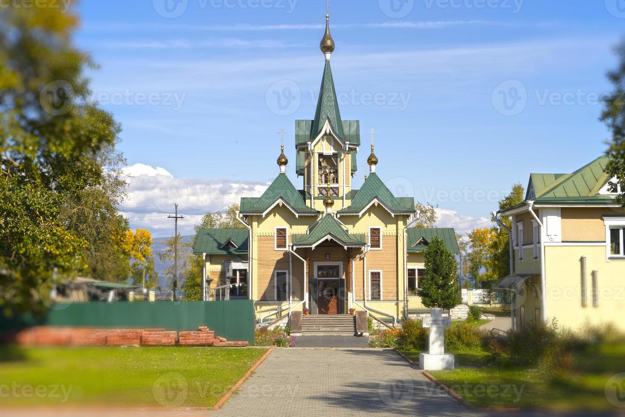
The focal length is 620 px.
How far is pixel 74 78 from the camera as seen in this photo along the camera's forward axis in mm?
7250

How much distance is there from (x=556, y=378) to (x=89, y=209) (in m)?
25.6

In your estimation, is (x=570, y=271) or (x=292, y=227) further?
(x=292, y=227)

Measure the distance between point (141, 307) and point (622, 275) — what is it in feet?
58.2

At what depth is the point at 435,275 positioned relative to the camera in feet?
112

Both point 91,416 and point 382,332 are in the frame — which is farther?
point 382,332

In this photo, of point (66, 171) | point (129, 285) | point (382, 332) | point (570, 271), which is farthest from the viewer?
point (382, 332)

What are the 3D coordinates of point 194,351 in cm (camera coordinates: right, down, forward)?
(-457, 554, 2411)

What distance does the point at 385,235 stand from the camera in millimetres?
36969

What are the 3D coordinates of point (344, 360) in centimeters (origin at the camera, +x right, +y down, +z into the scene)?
(116, 549, 2248)

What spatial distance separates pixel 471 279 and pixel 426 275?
112ft

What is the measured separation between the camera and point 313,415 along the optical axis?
1270 centimetres

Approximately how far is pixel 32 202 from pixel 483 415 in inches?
440

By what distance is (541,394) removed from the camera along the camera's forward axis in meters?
14.1

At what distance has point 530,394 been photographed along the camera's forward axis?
14219 millimetres

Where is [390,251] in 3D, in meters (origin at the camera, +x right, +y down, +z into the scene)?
(4.60, 2.52, 36.72)

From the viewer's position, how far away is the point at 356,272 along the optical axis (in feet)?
120

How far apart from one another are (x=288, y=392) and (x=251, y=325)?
1259cm

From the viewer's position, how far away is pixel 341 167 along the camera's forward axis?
125ft

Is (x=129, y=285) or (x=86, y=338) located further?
(x=129, y=285)

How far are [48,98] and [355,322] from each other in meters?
27.2

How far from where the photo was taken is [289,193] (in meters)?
37.5

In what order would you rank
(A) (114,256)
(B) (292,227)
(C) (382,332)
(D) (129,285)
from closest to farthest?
(D) (129,285), (A) (114,256), (C) (382,332), (B) (292,227)
